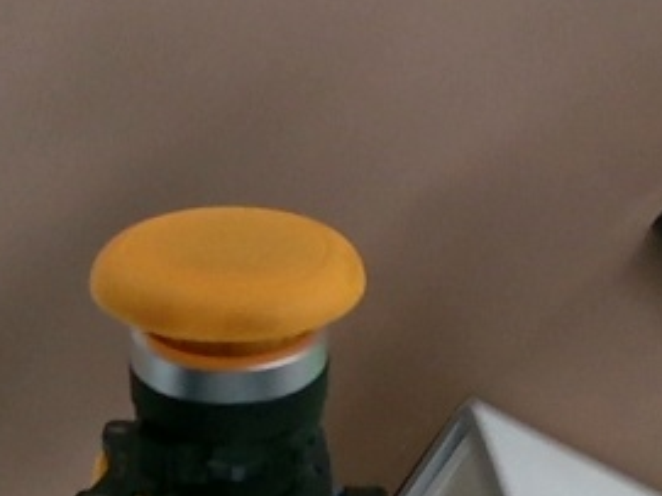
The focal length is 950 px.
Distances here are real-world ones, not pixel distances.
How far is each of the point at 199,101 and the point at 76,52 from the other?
0.065 metres

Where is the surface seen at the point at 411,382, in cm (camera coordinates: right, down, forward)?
(4.4, 7.4, 53.3)

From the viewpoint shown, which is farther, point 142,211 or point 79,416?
point 79,416

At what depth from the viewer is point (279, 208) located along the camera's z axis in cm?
49.1

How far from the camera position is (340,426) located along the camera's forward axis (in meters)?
0.542

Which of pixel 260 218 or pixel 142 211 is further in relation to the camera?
pixel 142 211

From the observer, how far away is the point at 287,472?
141 millimetres

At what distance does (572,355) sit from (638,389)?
44 millimetres

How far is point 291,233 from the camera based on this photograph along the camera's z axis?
0.477 feet

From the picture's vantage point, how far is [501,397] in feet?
1.764

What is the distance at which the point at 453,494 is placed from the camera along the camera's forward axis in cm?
51.1

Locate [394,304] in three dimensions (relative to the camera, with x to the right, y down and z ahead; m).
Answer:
(0.034, 0.030, 0.514)

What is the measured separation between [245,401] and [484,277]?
1.277 ft

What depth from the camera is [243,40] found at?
458 millimetres

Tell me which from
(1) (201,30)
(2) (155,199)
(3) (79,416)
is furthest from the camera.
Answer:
(3) (79,416)

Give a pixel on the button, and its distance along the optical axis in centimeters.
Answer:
(228, 333), 12.8 centimeters

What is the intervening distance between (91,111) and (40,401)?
0.173 meters

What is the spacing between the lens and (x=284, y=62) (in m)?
0.463
